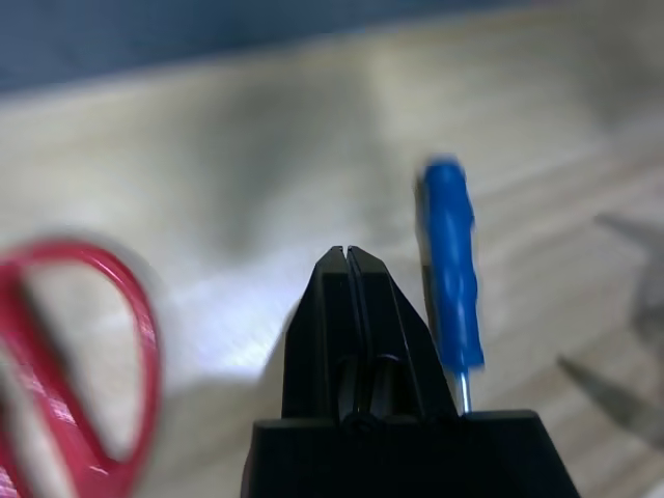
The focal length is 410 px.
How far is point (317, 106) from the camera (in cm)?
19.8
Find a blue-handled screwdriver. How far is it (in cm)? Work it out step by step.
Location: (448, 217)
Edge pixels: (433, 286), (477, 283)
Size in pixels = sqrt((477 - 433)^2 + (286 - 283)^2) = 44 px
True size ≈ 1.8 cm
Distance = focal length * true size / size in pixels = 410 * 1.8 / 44 = 16.8 cm
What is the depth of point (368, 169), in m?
0.19
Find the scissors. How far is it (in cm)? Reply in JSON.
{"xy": [100, 476], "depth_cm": 12.9}
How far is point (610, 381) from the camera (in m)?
0.18
